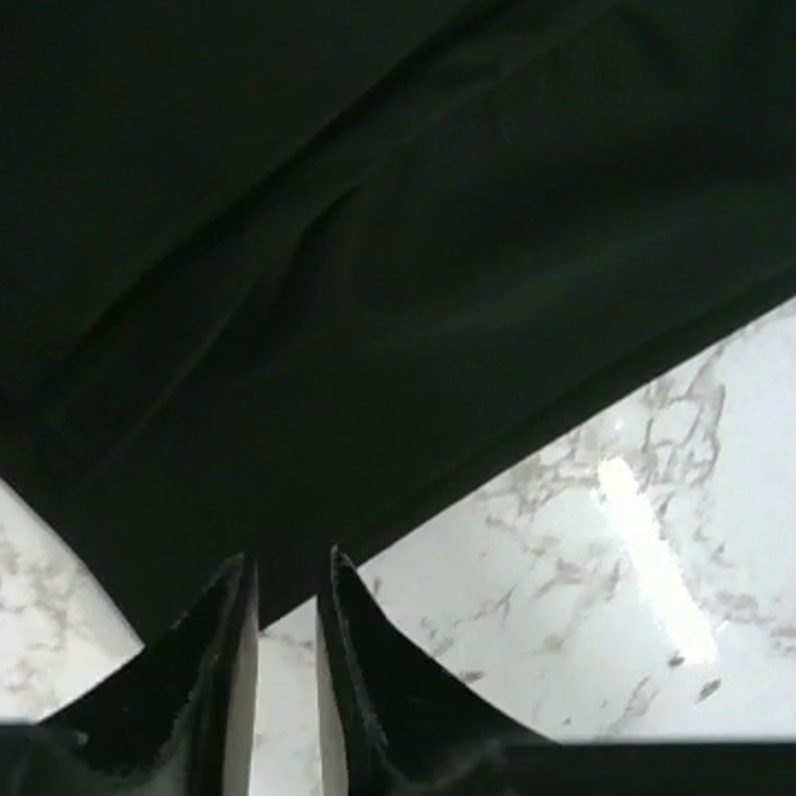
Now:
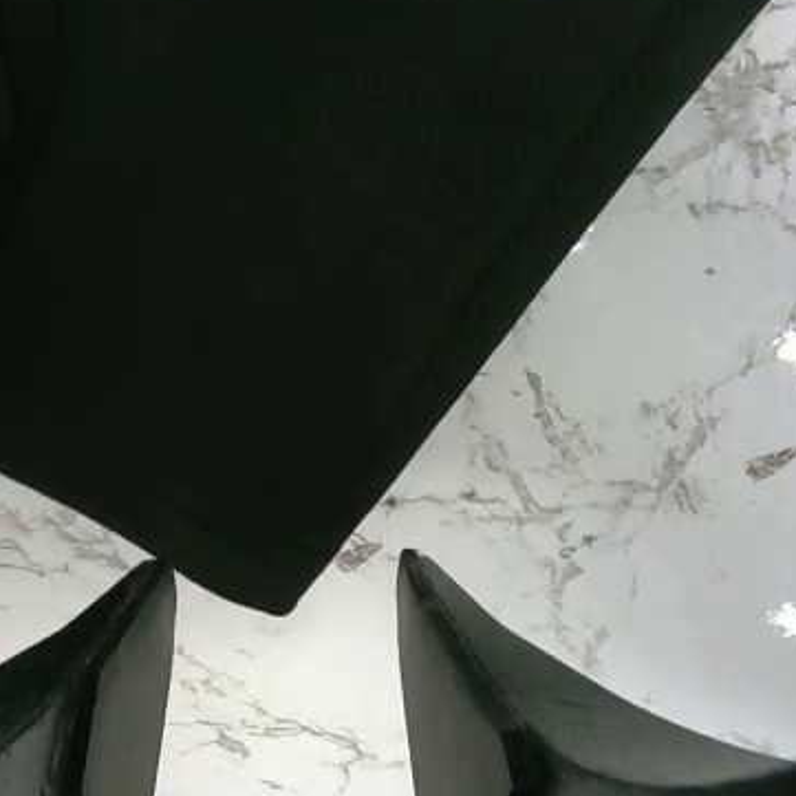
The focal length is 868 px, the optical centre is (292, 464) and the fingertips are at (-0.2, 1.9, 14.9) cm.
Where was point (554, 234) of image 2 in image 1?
[445, 499]
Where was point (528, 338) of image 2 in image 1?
[394, 554]
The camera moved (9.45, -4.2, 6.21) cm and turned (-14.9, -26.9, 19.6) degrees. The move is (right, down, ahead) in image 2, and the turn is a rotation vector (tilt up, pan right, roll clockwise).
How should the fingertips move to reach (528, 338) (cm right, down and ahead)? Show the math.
In image 1: (394, 554)
Lens distortion: small
With the camera's turn undone = (394, 554) rotated by (14.9, 26.9, -19.6) degrees = (855, 193)
Disparity in x = 855 - 528 = 327 px
Pixels from centre = 855 - 292 = 563 px
Depth = (focal length * move right - pixels from centre * move ahead) / disparity = (868 * 9.45 - 563 * 6.21) / 327 = (8202.6 - 3496.23) / 327 = 4706.37 / 327 = 14.4 cm
Right of the camera = (x - centre x) * depth / focal length = (528 - 292) * 14.4 / 868 = 3.9 cm
Down from the camera = (y - centre y) * depth / focal length = (338 - 464) * 14.4 / 868 = -2.1 cm
Offset = (right, down, depth) - fingertips = (3.9, -2.1, 14.4) - (-0.2, 1.9, 14.9) = (4.1, -4.0, -0.5) cm
Would the fingertips close on that exact spot? no
